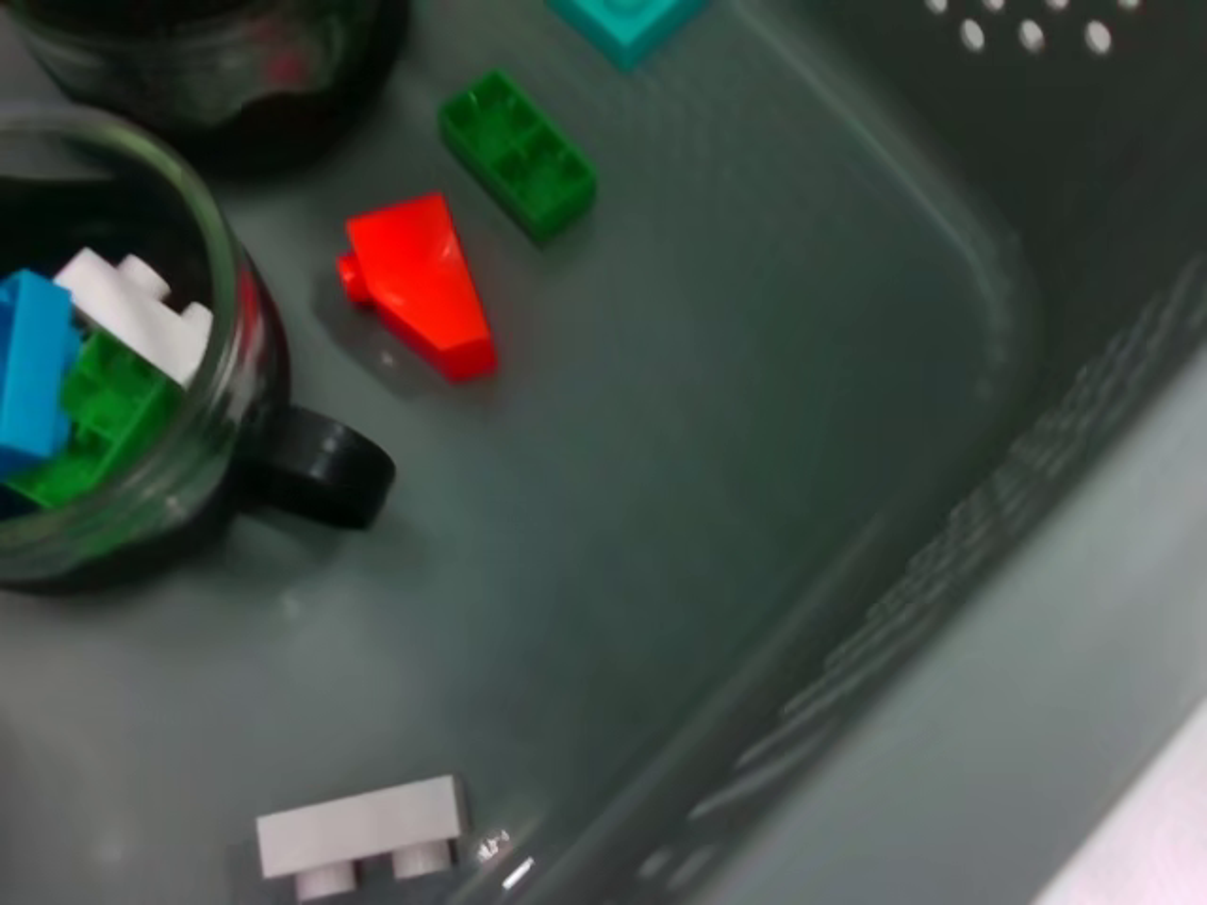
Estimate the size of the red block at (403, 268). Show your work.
Real span ≈ 3.2 cm
Opposite edges: (383, 210), (437, 368)
Span in the image = √((437 - 383)² + (368 - 210)²) = 167 px
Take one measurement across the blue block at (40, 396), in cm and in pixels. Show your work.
Real span ≈ 3.2 cm
Opposite edges: (40, 278), (40, 462)
Span in the image = 462 - 278 = 184 px
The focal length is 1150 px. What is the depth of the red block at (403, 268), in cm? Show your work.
Distance from the camera = focal length · real span / span in the image = 1150 · 3.2 / 167 = 22.0 cm
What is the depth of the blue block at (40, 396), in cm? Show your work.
Distance from the camera = focal length · real span / span in the image = 1150 · 3.2 / 184 = 20.0 cm
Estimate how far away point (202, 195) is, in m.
0.182
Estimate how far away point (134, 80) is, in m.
0.200
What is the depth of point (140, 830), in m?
0.197
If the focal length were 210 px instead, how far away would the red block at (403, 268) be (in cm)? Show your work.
Distance from the camera = focal length · real span / span in the image = 210 · 3.2 / 167 = 4.0 cm
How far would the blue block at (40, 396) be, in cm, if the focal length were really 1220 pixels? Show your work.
Distance from the camera = focal length · real span / span in the image = 1220 · 3.2 / 184 = 21.2 cm
